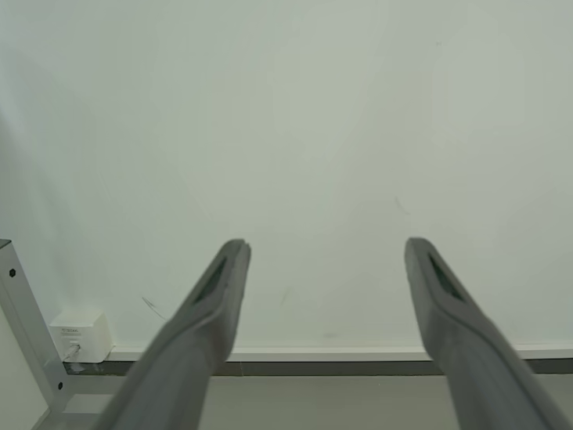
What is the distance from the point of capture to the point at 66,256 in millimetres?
731

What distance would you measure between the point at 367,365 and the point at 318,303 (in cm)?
17.4

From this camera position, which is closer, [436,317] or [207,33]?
[436,317]

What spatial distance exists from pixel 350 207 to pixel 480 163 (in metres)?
0.21

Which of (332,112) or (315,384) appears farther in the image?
(315,384)

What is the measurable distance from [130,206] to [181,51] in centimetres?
27.3

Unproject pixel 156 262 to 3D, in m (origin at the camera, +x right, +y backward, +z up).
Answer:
(-0.235, -0.714, -0.088)

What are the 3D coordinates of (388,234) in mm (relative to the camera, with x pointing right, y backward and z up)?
(174, -639, -34)

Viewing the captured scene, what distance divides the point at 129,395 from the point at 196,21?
582 millimetres

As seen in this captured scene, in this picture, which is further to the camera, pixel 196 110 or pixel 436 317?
pixel 196 110

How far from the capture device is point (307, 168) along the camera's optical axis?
2.007ft

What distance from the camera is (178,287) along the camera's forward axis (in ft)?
2.39

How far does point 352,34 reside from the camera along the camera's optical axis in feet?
1.74

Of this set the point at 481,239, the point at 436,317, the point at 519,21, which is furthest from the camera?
the point at 481,239

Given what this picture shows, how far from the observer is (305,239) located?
2.166ft

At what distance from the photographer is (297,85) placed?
56.6cm

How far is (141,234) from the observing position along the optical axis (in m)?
0.69

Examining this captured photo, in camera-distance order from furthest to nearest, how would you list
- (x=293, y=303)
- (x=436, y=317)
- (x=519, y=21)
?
(x=293, y=303)
(x=519, y=21)
(x=436, y=317)

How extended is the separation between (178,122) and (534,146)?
1.809 feet

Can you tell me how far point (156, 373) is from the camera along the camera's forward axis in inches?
2.73

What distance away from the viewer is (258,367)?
30.55 inches

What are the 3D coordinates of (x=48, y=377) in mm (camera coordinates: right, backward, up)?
(-389, -640, -268)

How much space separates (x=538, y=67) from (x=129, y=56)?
1.950ft
